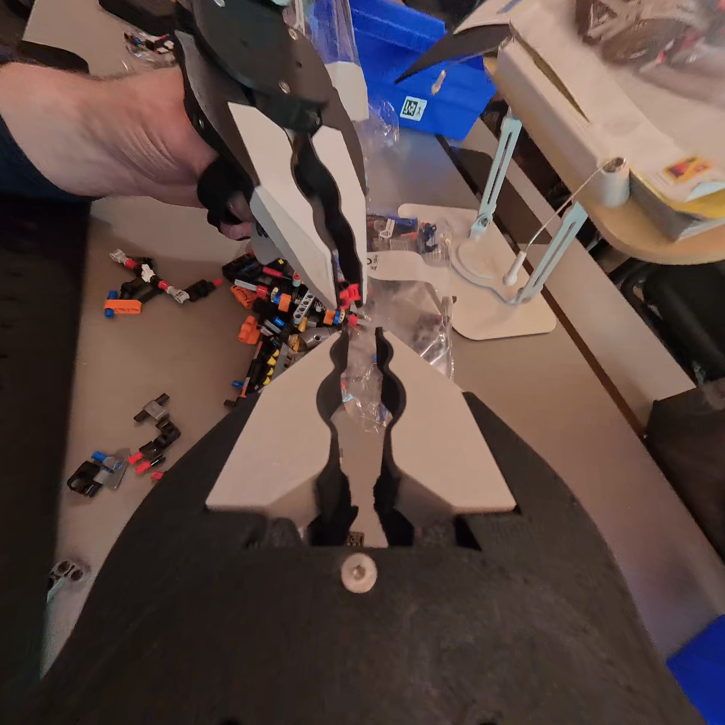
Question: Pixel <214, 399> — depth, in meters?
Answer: 0.229 meters

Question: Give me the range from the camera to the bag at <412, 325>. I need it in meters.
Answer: 0.299 meters

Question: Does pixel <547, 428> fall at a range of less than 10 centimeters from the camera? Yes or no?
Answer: no

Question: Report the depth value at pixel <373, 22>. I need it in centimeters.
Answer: 55.6 centimeters

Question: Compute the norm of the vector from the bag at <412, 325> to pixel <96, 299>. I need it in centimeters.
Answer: 26.5 centimeters

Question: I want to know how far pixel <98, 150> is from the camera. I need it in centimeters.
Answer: 19.7 centimeters

